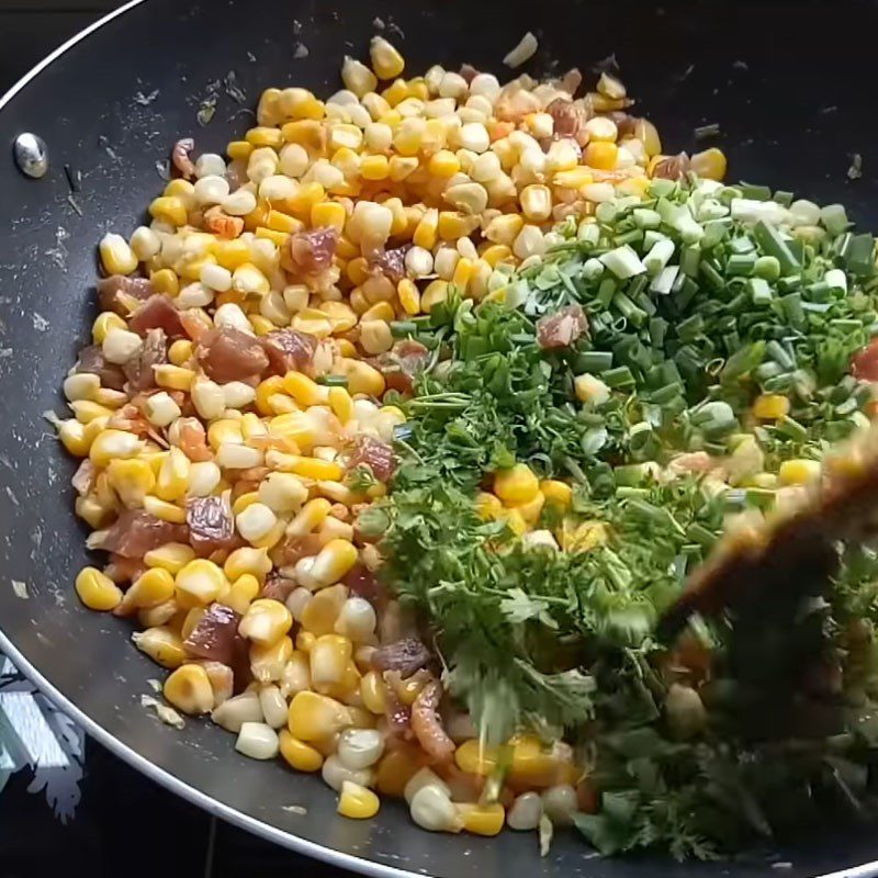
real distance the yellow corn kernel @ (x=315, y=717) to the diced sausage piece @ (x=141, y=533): 5 cm.
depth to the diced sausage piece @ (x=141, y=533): 34 cm.
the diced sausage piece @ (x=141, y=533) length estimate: 2 cm.
